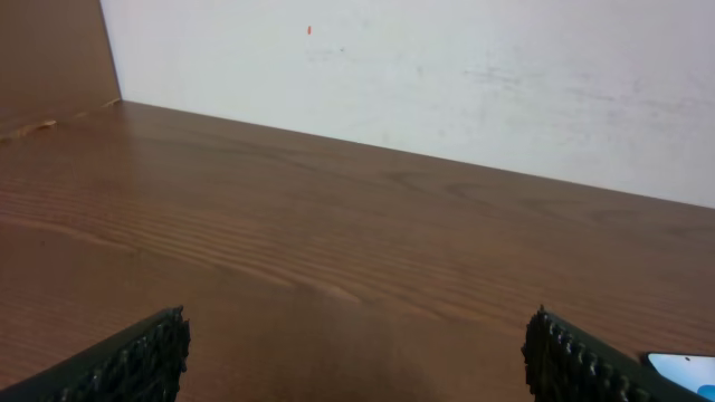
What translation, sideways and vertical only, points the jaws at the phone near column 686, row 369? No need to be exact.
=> Move 263 millimeters right and 177 millimeters down.
